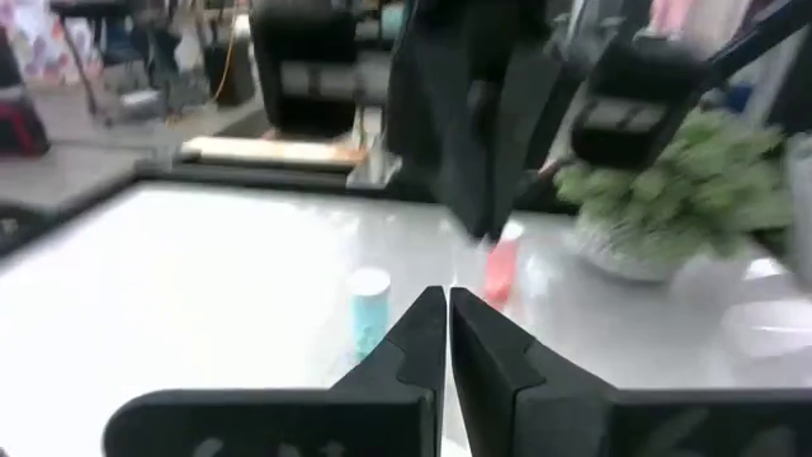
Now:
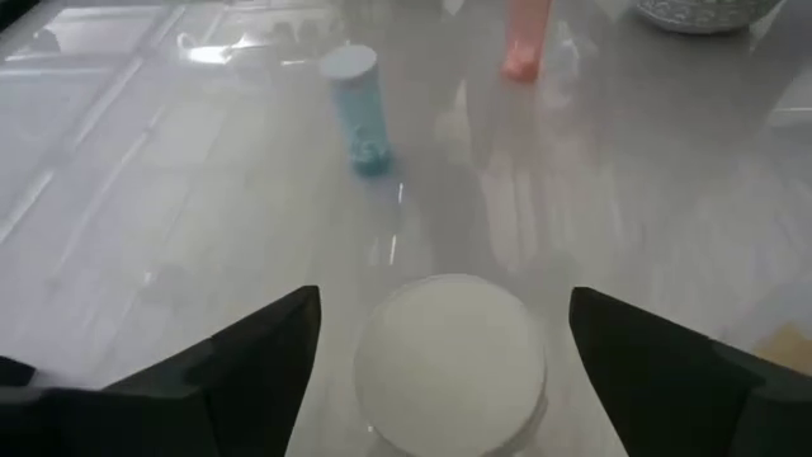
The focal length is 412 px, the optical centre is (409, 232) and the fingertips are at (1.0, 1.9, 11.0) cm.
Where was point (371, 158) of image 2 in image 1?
[372, 350]
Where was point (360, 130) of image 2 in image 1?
[367, 328]
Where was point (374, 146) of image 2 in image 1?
[375, 340]
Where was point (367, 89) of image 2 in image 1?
[380, 301]
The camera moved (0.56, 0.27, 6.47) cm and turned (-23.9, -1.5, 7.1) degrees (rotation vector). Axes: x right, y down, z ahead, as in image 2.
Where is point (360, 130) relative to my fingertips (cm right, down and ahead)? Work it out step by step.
Same point in image 1: (367, 328)
Lens distortion: small
Corrected for the turn = (367, 328) rotated by (23.9, 1.5, -7.1) degrees = (380, 158)
Disparity in y = 158 − 130 = 28 px
Pixels from centre = 158 − 232 = -74 px
Depth = (focal length × move down − pixels from centre × move ahead) ÷ disparity = (412 × 0.27 − (-74) × 6.47) ÷ 28 = (111.24 − (-478.78)) ÷ 28 = 590.02 ÷ 28 = 21.1 cm
Right of the camera = (x − centre x) × depth ÷ focal length = (360 − 409) × 21.1 ÷ 412 = -2.5 cm
Down from the camera = (y − centre y) × depth ÷ focal length = (130 − 232) × 21.1 ÷ 412 = -5.2 cm
Offset = (right, down, depth) − fingertips = (-2.5, -5.2, 21.1) − (1.0, 1.9, 11.0) = (-3.5, -7.1, 10.1) cm
If I closed now, would that point be between the fingertips? no
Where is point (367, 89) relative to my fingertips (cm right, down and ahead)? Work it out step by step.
Same point in image 1: (380, 301)
Lens distortion: small
Corrected for the turn = (380, 301) rotated by (23.9, 1.5, -7.1) degrees = (389, 129)
Disparity in y = 129 − 89 = 40 px
Pixels from centre = 129 − 232 = -103 px
Depth = (focal length × move down − pixels from centre × move ahead) ÷ disparity = (412 × 0.27 − (-103) × 6.47) ÷ 40 = (111.24 − (-666.41)) ÷ 40 = 777.65 ÷ 40 = 19.4 cm
Right of the camera = (x − centre x) × depth ÷ focal length = (367 − 409) × 19.4 ÷ 412 = -2.0 cm
Down from the camera = (y − centre y) × depth ÷ focal length = (89 − 232) × 19.4 ÷ 412 = -6.7 cm
Offset = (right, down, depth) − fingertips = (-2.0, -6.7, 19.4) − (1.0, 1.9, 11.0) = (-3.0, -8.6, 8.4) cm
If I closed now, would that point be between the fingertips? no
